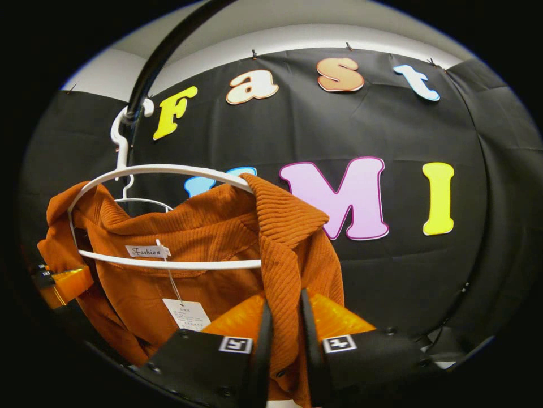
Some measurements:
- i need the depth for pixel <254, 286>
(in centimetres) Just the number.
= 14.9
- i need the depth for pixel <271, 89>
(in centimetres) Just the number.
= 65.5
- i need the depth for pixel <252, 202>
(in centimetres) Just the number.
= 15.0
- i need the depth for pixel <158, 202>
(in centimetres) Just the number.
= 75.4
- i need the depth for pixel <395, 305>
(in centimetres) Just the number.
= 49.1
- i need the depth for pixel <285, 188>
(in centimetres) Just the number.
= 61.8
